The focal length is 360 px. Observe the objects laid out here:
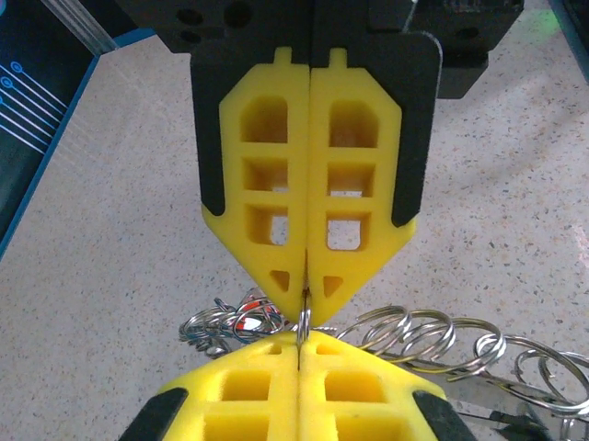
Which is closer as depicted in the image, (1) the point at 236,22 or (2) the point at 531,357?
(1) the point at 236,22

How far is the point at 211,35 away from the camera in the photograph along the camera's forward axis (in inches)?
3.71

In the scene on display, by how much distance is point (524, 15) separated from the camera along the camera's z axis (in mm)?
357

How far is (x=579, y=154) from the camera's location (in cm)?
27.4

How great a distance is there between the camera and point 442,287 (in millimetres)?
266

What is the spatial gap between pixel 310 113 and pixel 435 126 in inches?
11.65

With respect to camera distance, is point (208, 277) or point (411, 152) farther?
point (208, 277)

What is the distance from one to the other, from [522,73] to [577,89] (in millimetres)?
47

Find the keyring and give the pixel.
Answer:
(414,333)

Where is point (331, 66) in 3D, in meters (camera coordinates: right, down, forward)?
(0.008, -0.031, 0.073)

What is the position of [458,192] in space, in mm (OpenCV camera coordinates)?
(136, -23, 296)

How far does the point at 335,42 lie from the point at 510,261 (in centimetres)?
24.6

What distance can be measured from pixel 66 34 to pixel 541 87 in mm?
800

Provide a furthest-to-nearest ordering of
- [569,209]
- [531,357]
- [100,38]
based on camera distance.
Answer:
[100,38]
[569,209]
[531,357]

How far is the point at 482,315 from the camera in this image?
0.811 feet

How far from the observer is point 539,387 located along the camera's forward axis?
8.54 inches

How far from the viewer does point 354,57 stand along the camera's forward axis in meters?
0.072

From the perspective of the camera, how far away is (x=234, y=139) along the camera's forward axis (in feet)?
0.261
